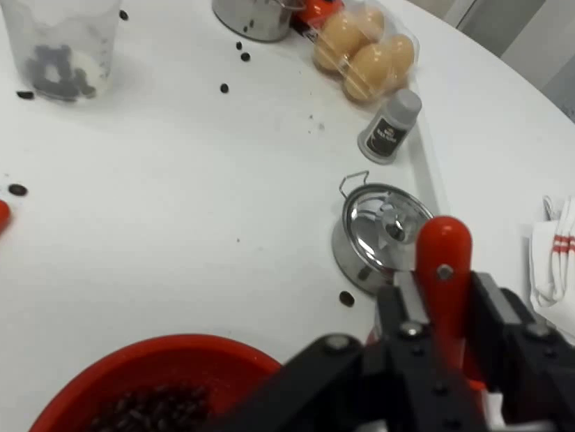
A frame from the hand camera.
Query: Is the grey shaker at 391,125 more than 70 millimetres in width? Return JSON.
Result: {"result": false}
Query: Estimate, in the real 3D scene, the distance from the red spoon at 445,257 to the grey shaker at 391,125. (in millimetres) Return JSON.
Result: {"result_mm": 350}
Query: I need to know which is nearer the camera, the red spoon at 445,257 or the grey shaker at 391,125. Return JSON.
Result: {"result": "red spoon"}
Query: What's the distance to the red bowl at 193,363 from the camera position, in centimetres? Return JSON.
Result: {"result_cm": 29.6}
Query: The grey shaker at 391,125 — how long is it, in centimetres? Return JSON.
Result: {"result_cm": 7.8}
